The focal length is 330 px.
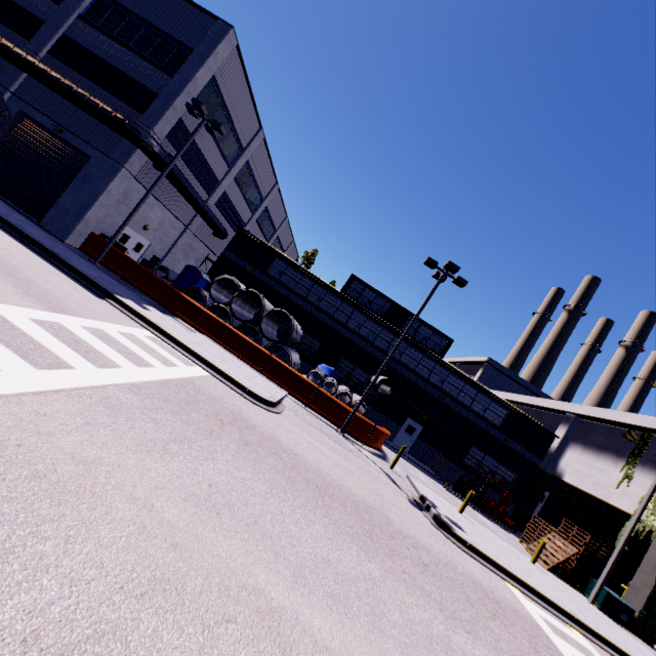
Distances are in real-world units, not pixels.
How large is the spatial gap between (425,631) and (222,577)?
3794 mm

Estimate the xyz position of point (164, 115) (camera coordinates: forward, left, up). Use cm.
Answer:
(1788, 891, 1159)

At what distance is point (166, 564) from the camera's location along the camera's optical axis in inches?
136

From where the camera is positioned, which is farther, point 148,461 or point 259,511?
point 259,511

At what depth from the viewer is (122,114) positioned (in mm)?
16766

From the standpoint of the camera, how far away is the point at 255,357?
1716cm

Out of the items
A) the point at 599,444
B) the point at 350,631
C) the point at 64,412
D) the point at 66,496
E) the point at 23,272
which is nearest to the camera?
the point at 66,496

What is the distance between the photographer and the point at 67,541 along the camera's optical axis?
9.93 ft

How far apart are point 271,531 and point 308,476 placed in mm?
3355

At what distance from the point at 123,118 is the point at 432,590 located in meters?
22.5

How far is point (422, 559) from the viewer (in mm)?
8141

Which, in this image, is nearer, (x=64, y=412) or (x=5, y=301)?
(x=64, y=412)

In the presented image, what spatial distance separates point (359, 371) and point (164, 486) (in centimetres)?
2198

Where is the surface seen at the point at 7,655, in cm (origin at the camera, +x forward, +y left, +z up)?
(211, 206, -211)

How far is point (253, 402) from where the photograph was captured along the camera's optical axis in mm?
11703

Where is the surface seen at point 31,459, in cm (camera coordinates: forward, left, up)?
(361, 327, -145)

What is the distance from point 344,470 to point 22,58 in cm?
2549

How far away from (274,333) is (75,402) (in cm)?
1826

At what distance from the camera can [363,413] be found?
65.2 feet

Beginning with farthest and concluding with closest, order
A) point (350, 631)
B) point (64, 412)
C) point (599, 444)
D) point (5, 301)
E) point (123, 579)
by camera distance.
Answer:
1. point (599, 444)
2. point (5, 301)
3. point (64, 412)
4. point (350, 631)
5. point (123, 579)

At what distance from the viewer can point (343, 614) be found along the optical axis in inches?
176

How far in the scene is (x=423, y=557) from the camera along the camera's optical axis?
831cm

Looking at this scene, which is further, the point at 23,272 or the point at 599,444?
the point at 599,444
